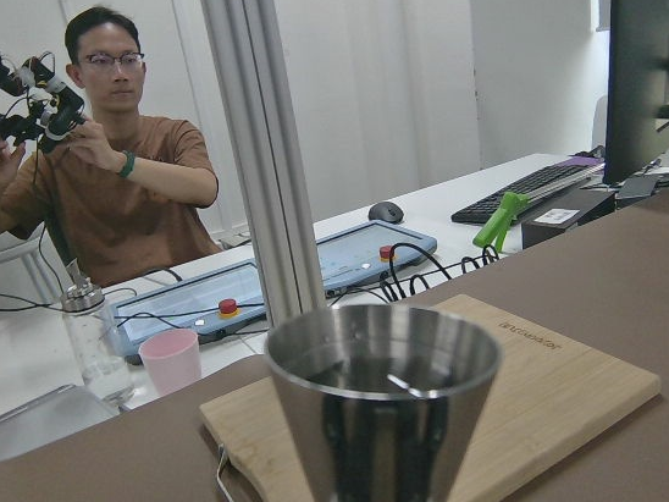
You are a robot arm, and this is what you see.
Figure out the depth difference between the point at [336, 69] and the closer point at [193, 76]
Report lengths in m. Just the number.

0.37

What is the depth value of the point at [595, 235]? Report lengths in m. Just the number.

0.83

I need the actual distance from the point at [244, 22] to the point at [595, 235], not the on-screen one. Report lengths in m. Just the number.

0.59

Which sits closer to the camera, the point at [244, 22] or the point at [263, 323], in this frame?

point at [244, 22]

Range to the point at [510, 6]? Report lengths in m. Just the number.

2.40

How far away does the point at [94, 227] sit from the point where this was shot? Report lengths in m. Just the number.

1.48

